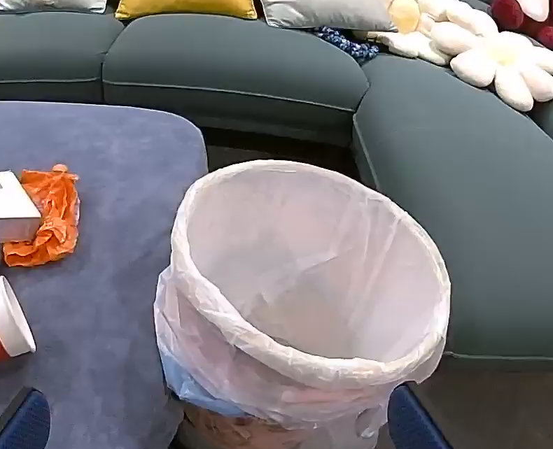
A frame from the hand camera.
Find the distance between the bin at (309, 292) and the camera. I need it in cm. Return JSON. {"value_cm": 52.1}
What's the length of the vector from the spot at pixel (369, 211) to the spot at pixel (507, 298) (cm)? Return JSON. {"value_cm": 34.5}
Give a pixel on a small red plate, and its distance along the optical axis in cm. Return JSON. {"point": null, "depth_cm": null}
